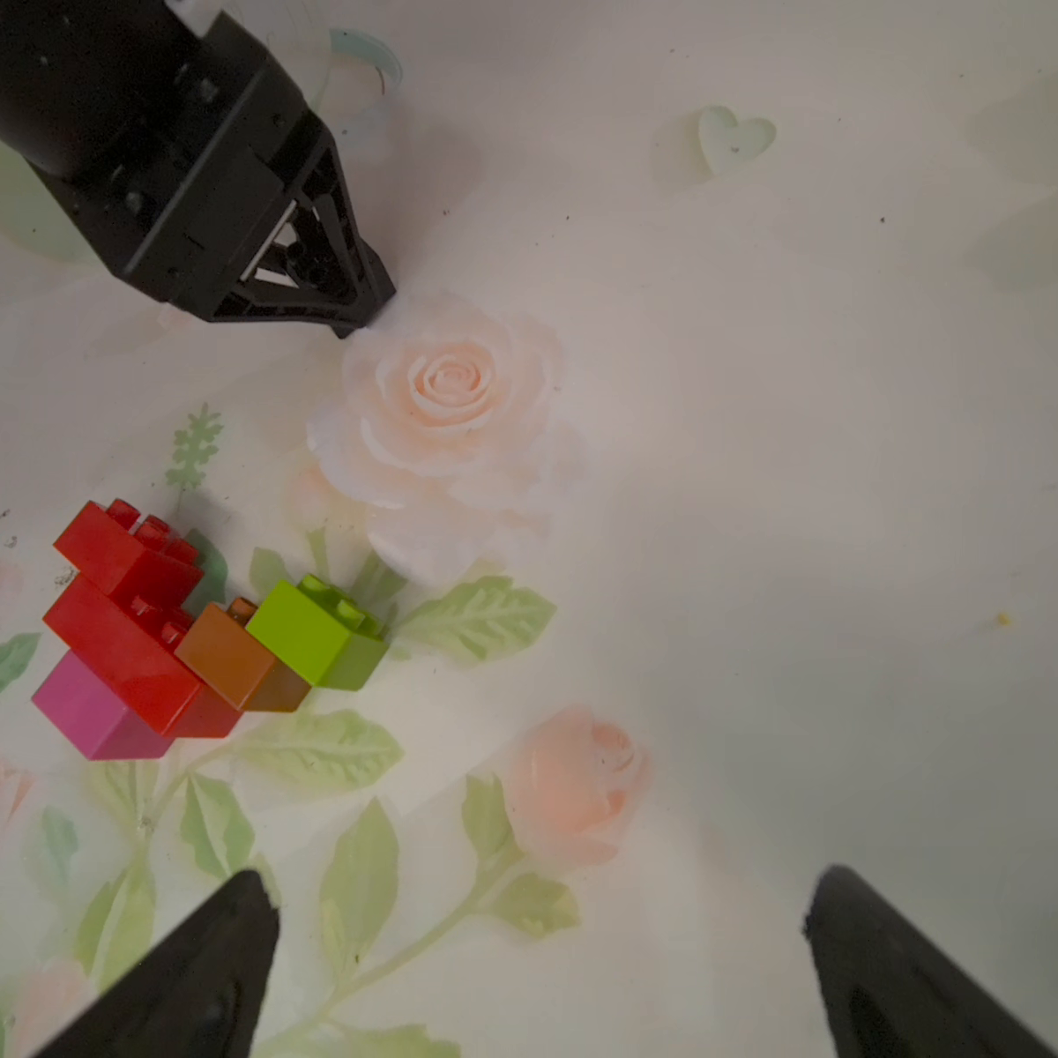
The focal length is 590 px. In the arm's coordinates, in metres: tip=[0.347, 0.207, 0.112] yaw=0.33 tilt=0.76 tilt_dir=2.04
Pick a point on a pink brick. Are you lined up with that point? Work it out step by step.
Pink brick: pixel (76, 699)
Where the gripper would land if it went straight down: (586, 812)
Offset right in the image ≈ -0.166 m
Offset up in the image ≈ 0.033 m
Image right, in the arm's axes = (cos(yaw), sin(yaw)) = (cos(0.33), sin(0.33)) = (0.946, 0.324)
Image up, in the arm's axes = (-sin(yaw), cos(yaw)) = (-0.324, 0.946)
Move = offset right × image right + offset up × image up = -0.166 × (0.946, 0.324) + 0.033 × (-0.324, 0.946) = (-0.168, -0.023) m
New position = tip + move = (0.347, 0.207) + (-0.168, -0.023) = (0.179, 0.184) m
Length of the move = √((-0.168)² + (-0.023)²) = 0.170 m
Lined up (within 0.02 m)? 0.170 ≥ 0.02, so no
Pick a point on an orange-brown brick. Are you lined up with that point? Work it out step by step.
Orange-brown brick: pixel (217, 648)
Where the gripper would land if it went straight down: (586, 812)
Offset right in the image ≈ -0.117 m
Offset up in the image ≈ 0.047 m
Image right, in the arm's axes = (cos(yaw), sin(yaw)) = (cos(0.33), sin(0.33)) = (0.946, 0.324)
Image up, in the arm's axes = (-sin(yaw), cos(yaw)) = (-0.324, 0.946)
Move = offset right × image right + offset up × image up = -0.117 × (0.946, 0.324) + 0.047 × (-0.324, 0.946) = (-0.126, 0.007) m
New position = tip + move = (0.347, 0.207) + (-0.126, 0.007) = (0.221, 0.214) m
Length of the move = √((-0.126)² + 0.007²) = 0.126 m
Lined up (within 0.02 m)? 0.126 ≥ 0.02, so no
